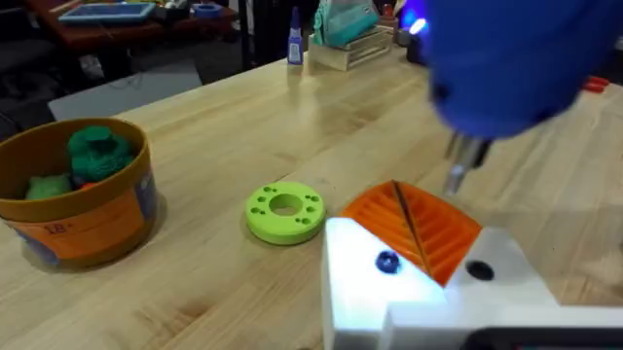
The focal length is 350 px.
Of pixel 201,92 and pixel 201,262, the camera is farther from pixel 201,92.
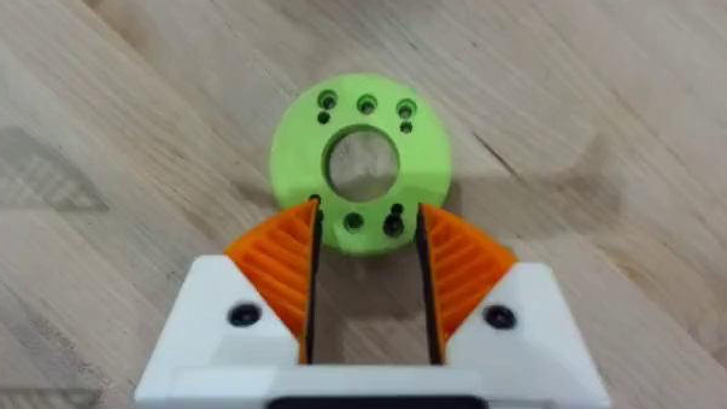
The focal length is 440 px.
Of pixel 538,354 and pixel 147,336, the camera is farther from pixel 147,336.
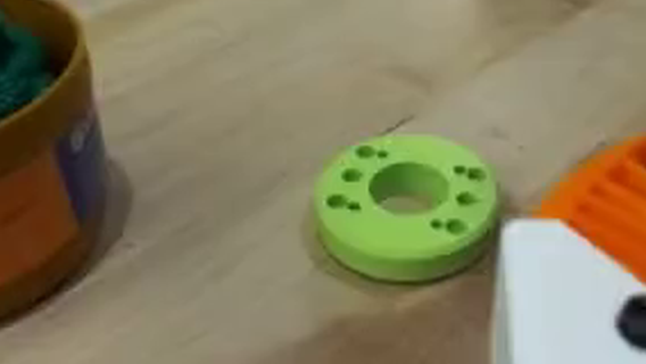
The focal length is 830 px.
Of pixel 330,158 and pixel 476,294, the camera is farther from pixel 330,158.
